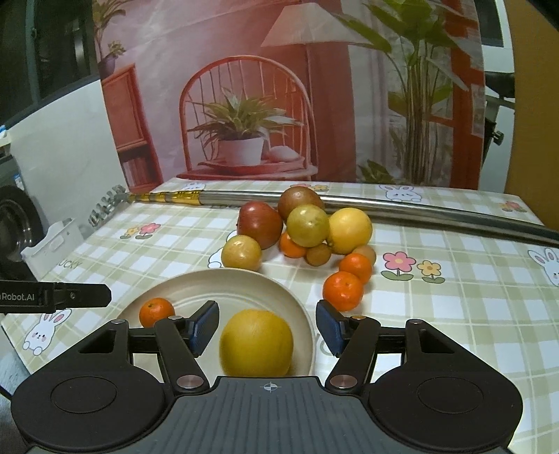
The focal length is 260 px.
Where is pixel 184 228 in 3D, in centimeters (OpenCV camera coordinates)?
(-14.1, -2.6, 43.0)

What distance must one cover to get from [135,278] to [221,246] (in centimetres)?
13.1

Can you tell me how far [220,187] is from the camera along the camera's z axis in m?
0.572

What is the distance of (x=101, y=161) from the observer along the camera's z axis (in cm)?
114.0

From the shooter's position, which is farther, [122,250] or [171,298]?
[122,250]

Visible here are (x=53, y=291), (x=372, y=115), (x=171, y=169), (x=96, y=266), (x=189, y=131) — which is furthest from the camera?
(x=171, y=169)

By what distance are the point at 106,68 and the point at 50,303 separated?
96.3 centimetres

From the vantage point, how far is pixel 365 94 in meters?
0.554

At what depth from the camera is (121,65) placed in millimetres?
635

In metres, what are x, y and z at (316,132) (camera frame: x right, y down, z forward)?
(0.133, -0.303, 0.655)

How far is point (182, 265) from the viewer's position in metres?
0.340

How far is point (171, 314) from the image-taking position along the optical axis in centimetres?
23.2

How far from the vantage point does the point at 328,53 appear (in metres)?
0.515

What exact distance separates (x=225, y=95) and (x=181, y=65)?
178 millimetres

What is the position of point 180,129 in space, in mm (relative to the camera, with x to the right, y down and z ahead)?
(-275, -365, 742)

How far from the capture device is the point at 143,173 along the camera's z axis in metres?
0.864

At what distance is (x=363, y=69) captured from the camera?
51.5 cm

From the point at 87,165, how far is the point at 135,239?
109.8 cm

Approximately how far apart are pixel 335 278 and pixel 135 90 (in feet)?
2.850

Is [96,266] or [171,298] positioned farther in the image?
[96,266]

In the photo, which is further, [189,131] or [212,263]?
[189,131]

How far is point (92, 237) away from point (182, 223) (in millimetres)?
218

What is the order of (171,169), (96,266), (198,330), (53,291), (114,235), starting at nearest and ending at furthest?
(198,330)
(53,291)
(96,266)
(114,235)
(171,169)
